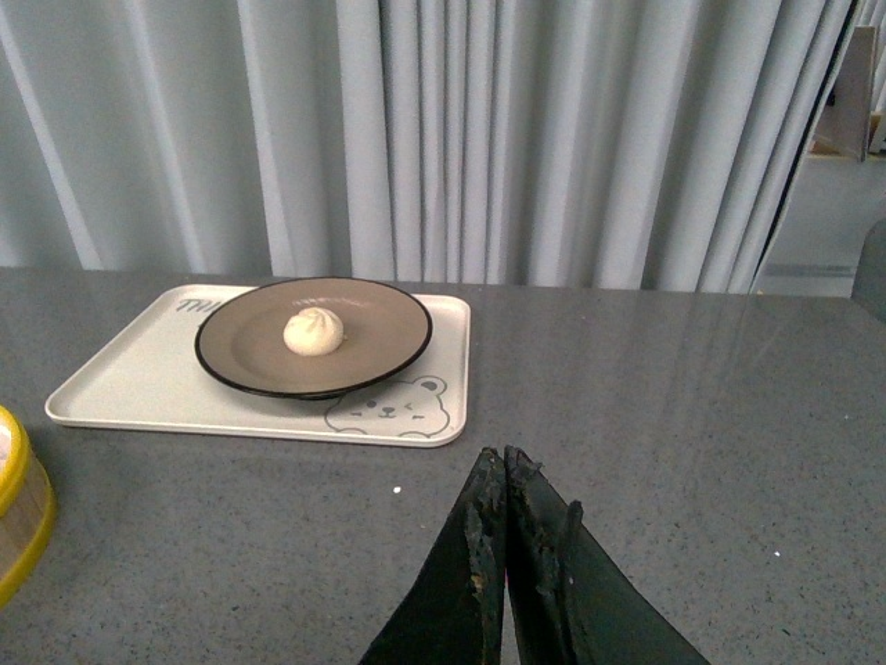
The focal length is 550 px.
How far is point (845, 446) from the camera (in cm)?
46.7
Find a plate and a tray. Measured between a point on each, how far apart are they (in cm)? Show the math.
Plate: at (241, 349), depth ≈ 52.9 cm
Tray: at (146, 381), depth ≈ 52.7 cm
Offset in the image plane ≈ 9.7 cm
Depth offset = 52.9 − 52.7 = 0.2 cm
Total distance = √(offset in the image plane² + depth offset²) = √(9.7² + 0.2²) = 9.7 cm
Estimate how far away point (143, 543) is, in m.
0.367
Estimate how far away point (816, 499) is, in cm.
41.4
